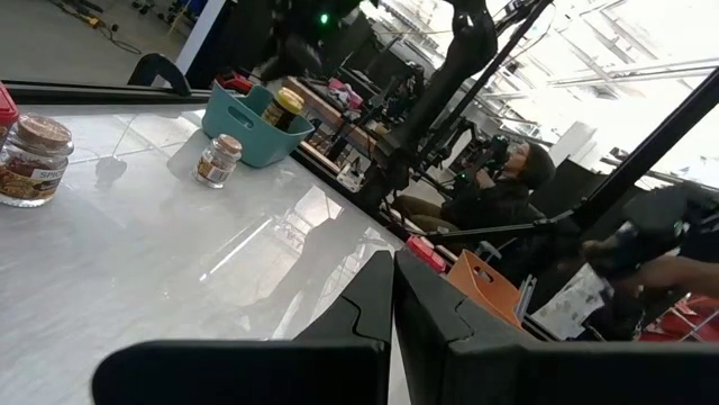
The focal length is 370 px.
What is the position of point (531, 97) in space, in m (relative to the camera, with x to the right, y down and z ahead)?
(1.987, -1.271, 4.227)

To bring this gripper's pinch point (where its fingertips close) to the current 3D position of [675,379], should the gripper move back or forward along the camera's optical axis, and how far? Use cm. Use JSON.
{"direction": "back", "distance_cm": 7.4}

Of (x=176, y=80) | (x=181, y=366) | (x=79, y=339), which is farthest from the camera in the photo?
(x=176, y=80)

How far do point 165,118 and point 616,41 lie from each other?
435.8cm

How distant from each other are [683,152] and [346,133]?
2814 mm

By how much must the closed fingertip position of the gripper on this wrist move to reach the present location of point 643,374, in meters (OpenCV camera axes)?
(0.018, -0.003, -0.074)

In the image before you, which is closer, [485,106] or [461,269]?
[461,269]

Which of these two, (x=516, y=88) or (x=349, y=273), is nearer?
(x=349, y=273)

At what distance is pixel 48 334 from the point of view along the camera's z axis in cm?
21.0

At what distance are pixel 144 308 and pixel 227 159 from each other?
0.747ft

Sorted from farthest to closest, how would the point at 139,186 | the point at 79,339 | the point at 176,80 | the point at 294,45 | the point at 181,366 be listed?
the point at 176,80 → the point at 294,45 → the point at 139,186 → the point at 79,339 → the point at 181,366

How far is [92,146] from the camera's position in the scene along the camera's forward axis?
1.217 feet

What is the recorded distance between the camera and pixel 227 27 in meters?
2.892

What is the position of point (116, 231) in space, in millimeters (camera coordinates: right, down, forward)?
(-206, 21, 303)

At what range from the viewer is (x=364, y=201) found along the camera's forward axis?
0.768 metres

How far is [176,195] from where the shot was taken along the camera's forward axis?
1.303 ft

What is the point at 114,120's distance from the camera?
43.5 centimetres

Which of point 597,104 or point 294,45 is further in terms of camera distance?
point 597,104

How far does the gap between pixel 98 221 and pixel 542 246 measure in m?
0.764

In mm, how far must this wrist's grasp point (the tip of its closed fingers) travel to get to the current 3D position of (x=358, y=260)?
450

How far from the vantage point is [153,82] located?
613 millimetres

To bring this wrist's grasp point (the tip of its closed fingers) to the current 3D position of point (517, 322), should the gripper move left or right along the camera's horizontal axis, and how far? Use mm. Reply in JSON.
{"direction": "right", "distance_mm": 266}

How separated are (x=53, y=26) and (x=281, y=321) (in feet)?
11.547

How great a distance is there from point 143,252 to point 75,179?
9.6 centimetres

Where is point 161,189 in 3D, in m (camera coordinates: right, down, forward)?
(-0.214, -0.018, 0.387)

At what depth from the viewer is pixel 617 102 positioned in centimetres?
375.4

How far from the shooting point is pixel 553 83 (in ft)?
13.404
